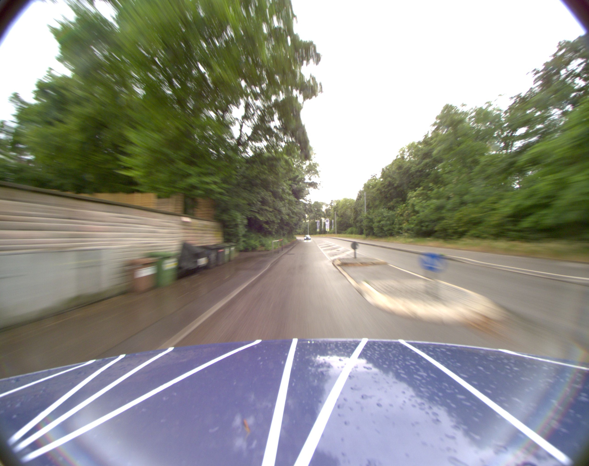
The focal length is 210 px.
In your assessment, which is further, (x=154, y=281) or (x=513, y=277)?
(x=513, y=277)

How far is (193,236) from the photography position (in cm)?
897

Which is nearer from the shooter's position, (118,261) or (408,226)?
(118,261)

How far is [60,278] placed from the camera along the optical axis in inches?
161

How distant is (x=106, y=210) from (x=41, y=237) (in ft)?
4.60

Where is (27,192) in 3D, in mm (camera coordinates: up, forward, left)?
(3867, 18577, 24125)

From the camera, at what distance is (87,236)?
15.1ft

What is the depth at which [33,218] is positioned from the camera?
3698mm

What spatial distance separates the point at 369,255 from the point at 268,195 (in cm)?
1137

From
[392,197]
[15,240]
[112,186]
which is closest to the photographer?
[15,240]

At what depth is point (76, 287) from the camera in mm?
4384

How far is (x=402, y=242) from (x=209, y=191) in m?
20.8

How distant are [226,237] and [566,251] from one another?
16404 millimetres

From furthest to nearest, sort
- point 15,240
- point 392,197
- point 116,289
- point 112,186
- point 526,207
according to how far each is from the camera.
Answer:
point 392,197
point 112,186
point 526,207
point 116,289
point 15,240

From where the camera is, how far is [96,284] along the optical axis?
15.5ft

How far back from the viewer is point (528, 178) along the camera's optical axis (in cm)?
1232

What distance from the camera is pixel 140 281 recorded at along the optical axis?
17.9 feet

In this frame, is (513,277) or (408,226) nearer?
(513,277)

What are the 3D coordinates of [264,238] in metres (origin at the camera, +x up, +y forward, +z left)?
(-0.29, 22.28, 3.31)

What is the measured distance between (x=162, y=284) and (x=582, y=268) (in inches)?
572

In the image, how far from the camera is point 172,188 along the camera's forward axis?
29.6 feet

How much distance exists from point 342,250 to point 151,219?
16.7m

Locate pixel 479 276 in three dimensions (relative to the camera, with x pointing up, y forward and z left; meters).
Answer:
(-1.52, 7.61, -6.77)
